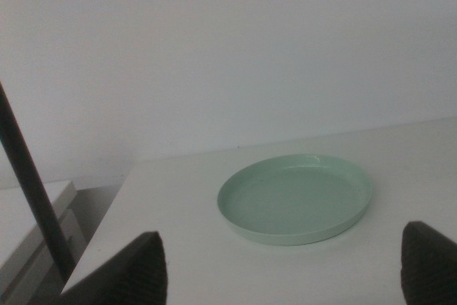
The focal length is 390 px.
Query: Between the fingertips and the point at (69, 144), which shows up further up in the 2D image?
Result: the point at (69, 144)
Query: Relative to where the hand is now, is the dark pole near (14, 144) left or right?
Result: left
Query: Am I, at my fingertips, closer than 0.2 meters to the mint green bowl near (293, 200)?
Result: no
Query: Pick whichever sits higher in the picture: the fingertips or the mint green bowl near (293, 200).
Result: the mint green bowl near (293, 200)
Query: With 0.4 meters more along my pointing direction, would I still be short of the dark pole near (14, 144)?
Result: no
